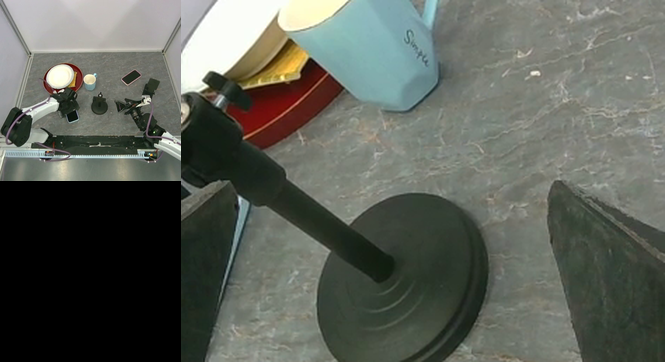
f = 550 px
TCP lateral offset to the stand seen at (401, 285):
0.004 m right
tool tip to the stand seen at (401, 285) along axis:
0.046 m
